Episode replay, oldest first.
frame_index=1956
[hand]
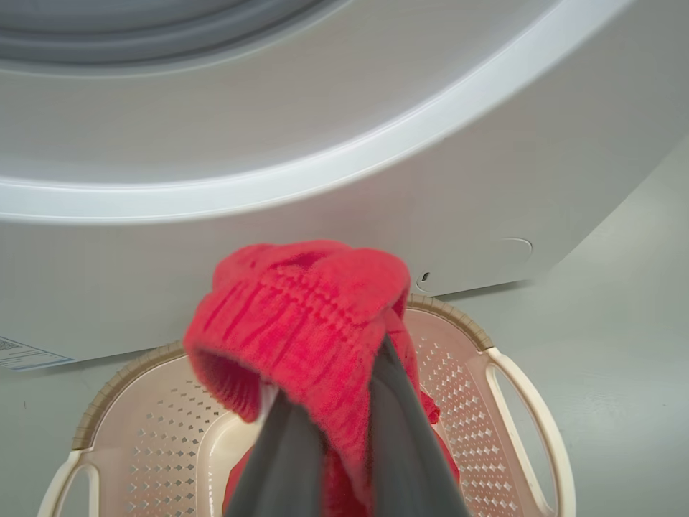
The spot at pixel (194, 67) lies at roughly 14.3 centimeters from the camera.
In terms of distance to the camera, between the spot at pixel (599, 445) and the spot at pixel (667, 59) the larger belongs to the spot at pixel (599, 445).
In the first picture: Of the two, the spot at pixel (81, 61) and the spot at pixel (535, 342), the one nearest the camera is the spot at pixel (81, 61).
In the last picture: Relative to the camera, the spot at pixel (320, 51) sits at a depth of 14.4 centimeters.
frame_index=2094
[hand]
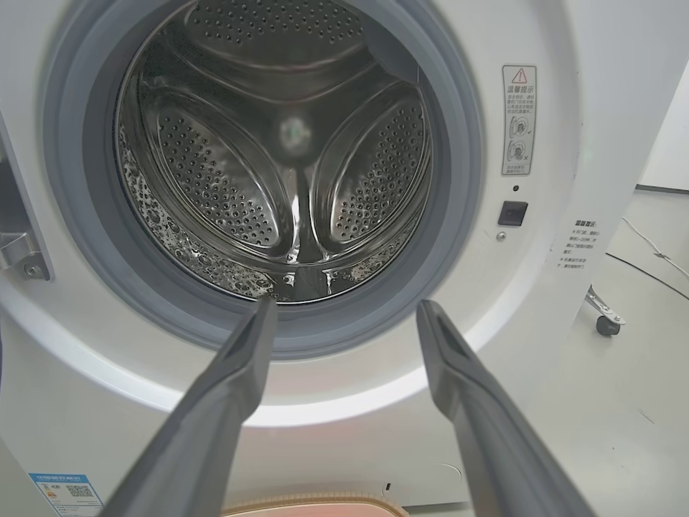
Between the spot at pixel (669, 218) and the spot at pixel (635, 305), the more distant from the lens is the spot at pixel (669, 218).
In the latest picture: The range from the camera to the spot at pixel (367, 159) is 61.4 centimeters.
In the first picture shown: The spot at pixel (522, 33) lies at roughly 13.8 centimeters from the camera.
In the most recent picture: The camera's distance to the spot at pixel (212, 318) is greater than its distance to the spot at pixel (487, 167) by 5.0 centimeters.
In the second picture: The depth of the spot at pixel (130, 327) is 30.5 centimeters.
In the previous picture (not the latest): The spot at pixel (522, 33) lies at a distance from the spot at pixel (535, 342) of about 36.6 centimeters.
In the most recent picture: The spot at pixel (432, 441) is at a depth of 38.8 centimeters.
